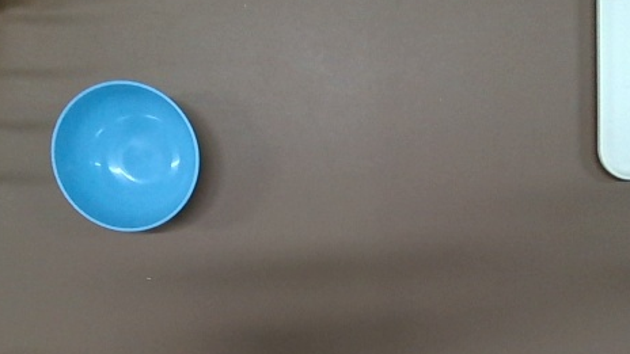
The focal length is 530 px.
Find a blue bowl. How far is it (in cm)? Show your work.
Position in the image: (126, 158)
Edge pixels: (125, 80), (125, 232)
Size in pixels = 232 - 80 = 152 px
True size ≈ 13.8 cm
Depth = focal length · true size / size in pixels = 530 · 13.8 / 152 = 48.1 cm
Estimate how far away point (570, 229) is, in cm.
53.1
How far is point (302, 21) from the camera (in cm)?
50.0
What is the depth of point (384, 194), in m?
0.528
